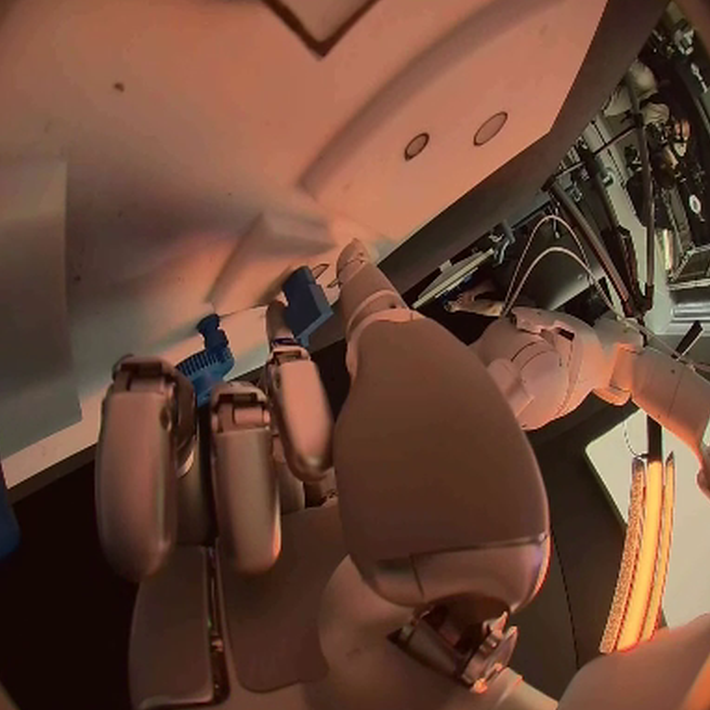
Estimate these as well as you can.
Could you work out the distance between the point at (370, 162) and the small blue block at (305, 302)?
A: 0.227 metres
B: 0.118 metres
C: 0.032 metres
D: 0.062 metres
D

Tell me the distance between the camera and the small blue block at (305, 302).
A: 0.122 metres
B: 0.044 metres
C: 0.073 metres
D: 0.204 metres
A

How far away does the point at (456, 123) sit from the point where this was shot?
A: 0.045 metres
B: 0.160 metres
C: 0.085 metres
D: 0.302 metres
C

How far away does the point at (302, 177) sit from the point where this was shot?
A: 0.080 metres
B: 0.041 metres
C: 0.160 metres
A

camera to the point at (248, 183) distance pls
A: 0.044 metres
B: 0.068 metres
B

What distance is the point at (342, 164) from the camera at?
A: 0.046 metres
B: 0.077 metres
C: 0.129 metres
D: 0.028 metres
B

